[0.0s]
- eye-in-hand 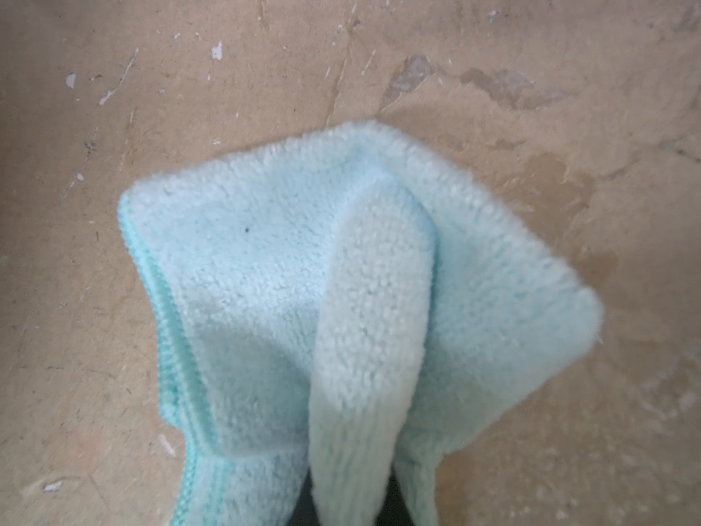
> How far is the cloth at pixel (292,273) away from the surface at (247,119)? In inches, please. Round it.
3 inches
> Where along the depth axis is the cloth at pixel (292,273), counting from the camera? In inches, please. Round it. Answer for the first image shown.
4 inches
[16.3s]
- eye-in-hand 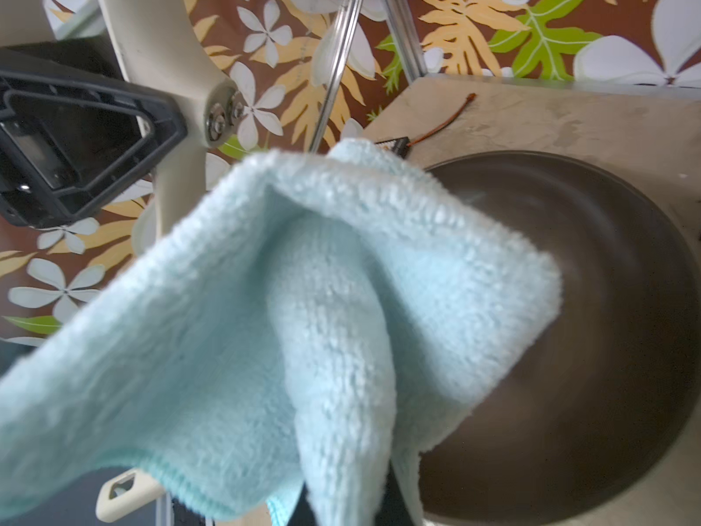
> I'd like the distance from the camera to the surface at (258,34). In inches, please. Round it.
22 inches
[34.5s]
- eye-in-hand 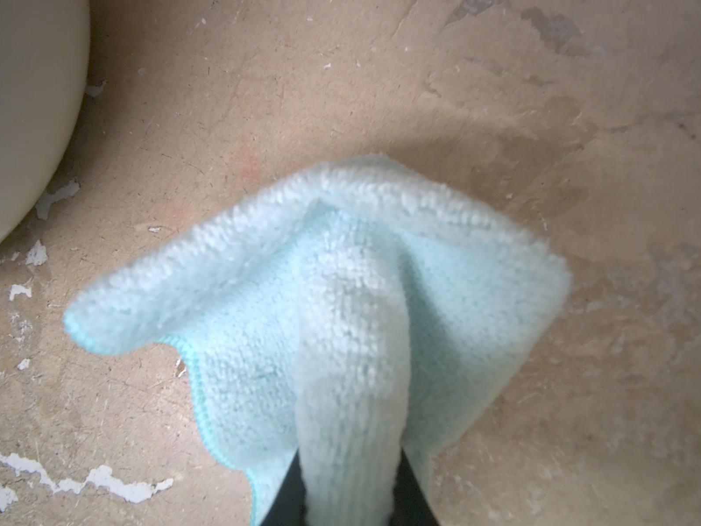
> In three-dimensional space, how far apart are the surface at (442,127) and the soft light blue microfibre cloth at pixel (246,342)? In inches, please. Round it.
5 inches
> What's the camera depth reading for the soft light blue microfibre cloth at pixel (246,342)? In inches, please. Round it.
3 inches
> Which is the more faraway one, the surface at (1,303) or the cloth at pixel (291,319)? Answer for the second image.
The surface at (1,303)
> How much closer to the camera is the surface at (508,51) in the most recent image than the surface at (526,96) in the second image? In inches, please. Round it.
13 inches
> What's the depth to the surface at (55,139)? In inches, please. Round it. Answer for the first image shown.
5 inches
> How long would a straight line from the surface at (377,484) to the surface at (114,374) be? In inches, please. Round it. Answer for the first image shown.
4 inches
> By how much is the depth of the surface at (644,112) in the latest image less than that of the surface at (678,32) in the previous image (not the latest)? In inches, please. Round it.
8 inches
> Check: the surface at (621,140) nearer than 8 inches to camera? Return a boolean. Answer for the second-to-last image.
False
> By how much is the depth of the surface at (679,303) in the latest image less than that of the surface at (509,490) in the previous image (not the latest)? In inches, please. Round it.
2 inches
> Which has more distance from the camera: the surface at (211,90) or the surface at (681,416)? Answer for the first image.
The surface at (211,90)
